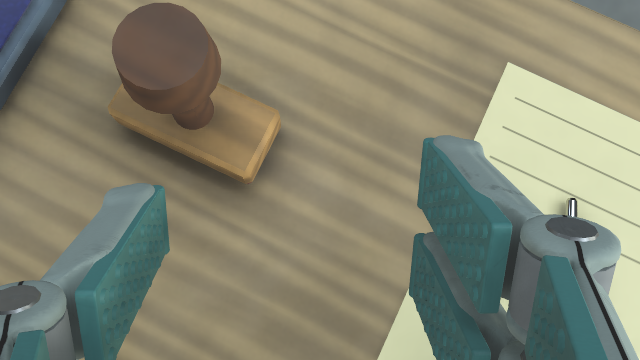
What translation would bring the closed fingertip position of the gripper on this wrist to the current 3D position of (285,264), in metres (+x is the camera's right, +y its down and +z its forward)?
(-0.008, 0.018, 0.098)

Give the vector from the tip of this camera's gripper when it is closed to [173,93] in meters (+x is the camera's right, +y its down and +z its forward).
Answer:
(-0.037, -0.041, 0.037)

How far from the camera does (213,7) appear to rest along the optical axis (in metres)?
0.252

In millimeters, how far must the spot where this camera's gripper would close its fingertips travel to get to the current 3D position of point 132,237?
35

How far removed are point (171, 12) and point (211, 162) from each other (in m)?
0.066

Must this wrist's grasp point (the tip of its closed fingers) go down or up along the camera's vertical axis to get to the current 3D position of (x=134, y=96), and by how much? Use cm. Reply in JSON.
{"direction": "up", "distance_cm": 4.1}

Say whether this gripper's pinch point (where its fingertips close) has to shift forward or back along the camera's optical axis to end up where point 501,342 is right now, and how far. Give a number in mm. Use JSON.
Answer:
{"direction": "back", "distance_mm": 21}

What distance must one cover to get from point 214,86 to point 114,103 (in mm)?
61

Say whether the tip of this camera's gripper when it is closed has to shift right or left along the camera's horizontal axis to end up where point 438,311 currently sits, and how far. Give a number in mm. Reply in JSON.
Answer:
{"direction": "right", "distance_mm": 33}

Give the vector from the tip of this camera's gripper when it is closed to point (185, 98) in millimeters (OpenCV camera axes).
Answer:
(-34, -40, 42)

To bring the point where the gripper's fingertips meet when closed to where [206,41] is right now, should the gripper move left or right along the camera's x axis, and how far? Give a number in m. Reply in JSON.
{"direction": "left", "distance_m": 0.027}

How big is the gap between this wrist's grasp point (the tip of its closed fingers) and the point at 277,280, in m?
0.100

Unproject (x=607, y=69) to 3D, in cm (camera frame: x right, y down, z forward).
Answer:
(12.8, -4.9, 25.3)

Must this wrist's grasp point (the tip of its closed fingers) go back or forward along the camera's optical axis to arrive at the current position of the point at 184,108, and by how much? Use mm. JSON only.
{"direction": "forward", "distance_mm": 47}

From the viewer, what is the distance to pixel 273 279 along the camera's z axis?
226 mm

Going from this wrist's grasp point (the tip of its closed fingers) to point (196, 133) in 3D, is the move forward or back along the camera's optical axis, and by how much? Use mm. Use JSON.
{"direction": "forward", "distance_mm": 88}

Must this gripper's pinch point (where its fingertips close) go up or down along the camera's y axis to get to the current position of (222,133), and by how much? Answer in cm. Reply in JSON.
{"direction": "up", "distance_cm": 3.4}

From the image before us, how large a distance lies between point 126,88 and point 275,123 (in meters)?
0.064

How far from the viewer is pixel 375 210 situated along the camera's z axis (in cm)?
23.4

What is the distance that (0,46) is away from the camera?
0.751ft
